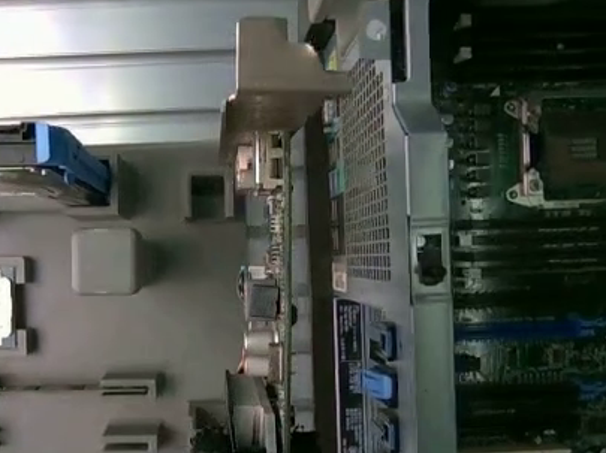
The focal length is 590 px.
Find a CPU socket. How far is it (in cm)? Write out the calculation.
Position in the image: (582, 138)
Edge pixels: (578, 92), (580, 207)
Size in the image = √((580 − 578)² + (207 − 92)²) = 115 px
Real size ≈ 7.4 cm
Depth = focal length × real size / size in the image = 590 × 7.4 / 115 = 38.0 cm
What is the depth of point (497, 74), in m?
0.374
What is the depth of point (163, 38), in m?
0.392
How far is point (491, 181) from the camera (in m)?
0.377
